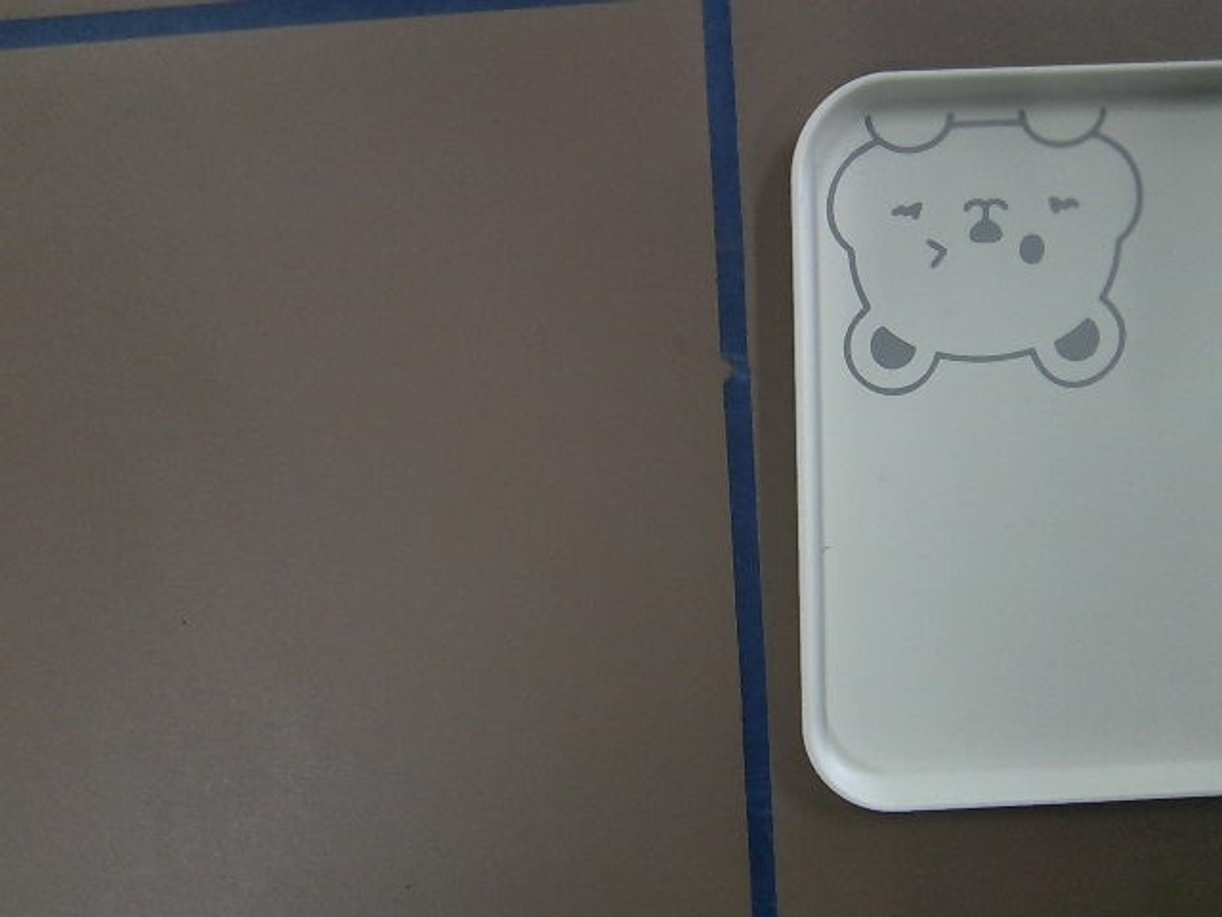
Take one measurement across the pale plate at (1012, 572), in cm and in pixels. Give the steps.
Actual span ~ 27.0 cm
Edge pixels: (1004, 69), (1019, 804)
Apparent span = sqrt((1019 - 1004)**2 + (804 - 69)**2) = 735 px
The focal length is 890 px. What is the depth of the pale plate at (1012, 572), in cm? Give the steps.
Depth = focal length * actual span / apparent span = 890 * 27.0 / 735 = 32.7 cm
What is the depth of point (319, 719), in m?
0.343
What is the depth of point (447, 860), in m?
0.348
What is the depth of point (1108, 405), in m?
0.327
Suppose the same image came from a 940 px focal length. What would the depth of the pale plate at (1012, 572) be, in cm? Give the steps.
Depth = focal length * actual span / apparent span = 940 * 27.0 / 735 = 34.5 cm
